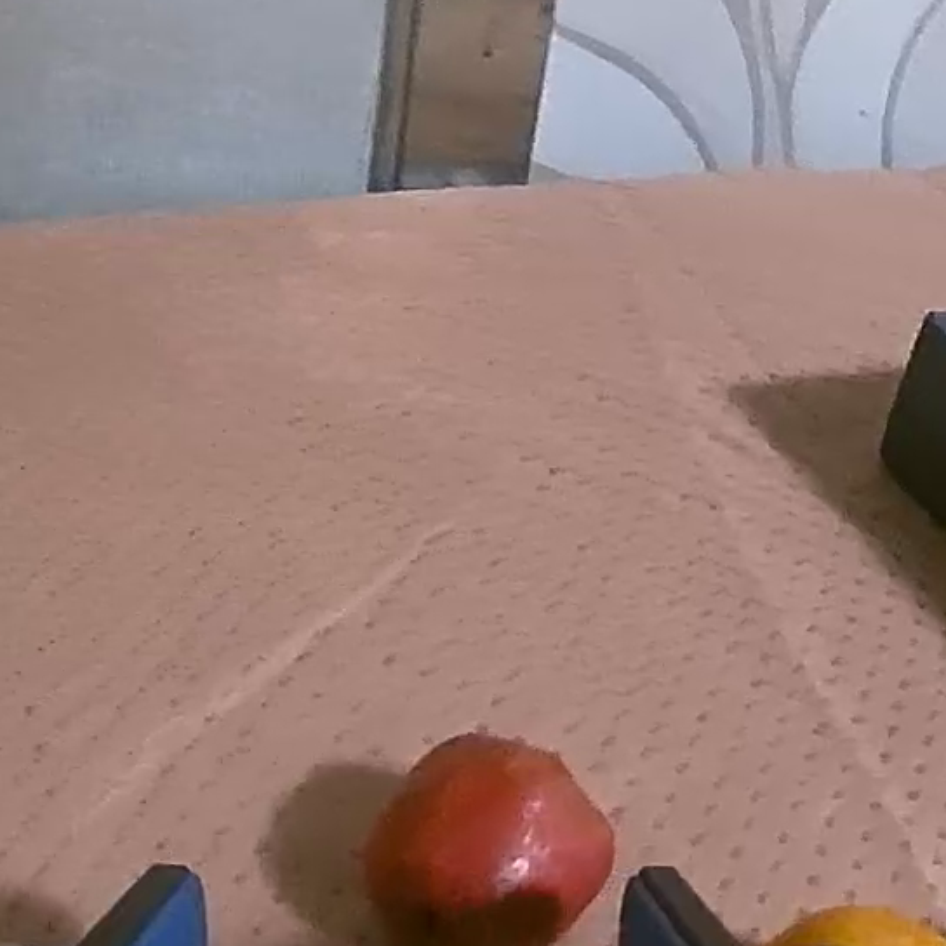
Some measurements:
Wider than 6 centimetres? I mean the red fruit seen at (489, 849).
no
